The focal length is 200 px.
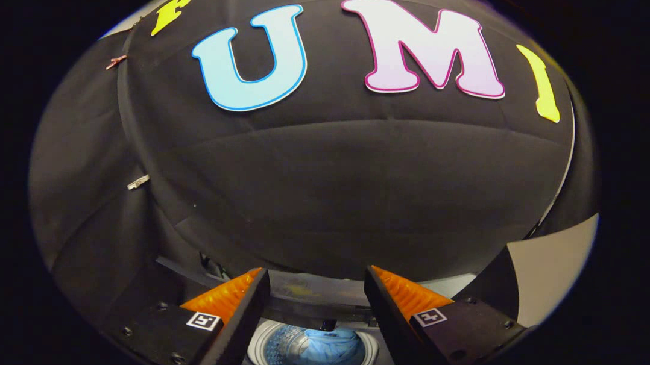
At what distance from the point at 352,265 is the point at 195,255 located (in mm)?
866

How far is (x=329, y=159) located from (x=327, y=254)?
0.384 meters

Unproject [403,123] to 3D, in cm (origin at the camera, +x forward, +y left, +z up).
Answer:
(39.9, -17.5, 15.4)

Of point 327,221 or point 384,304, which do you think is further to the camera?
point 327,221

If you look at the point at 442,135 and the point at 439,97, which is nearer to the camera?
the point at 439,97

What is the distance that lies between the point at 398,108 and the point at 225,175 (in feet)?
1.704

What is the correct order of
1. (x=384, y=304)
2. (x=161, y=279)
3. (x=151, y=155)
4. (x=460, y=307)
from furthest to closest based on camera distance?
(x=161, y=279) > (x=151, y=155) > (x=384, y=304) > (x=460, y=307)

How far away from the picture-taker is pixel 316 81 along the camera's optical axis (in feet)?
1.266

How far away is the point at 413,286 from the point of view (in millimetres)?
101

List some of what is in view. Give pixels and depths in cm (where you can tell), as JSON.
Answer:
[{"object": "black cloth wall", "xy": [312, 198], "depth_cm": 53.5}, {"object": "pale panel", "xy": [559, 270]}]

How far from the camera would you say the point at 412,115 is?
15.19 inches

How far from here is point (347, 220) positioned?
55.1cm

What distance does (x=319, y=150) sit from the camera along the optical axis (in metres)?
0.467

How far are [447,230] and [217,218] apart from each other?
0.811 m

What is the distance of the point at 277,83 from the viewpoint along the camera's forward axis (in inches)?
15.68

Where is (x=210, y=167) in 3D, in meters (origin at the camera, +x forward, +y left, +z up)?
(0.551, 0.360, 0.059)

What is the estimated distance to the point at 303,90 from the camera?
0.400 meters

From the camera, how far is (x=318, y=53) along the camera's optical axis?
0.348 m
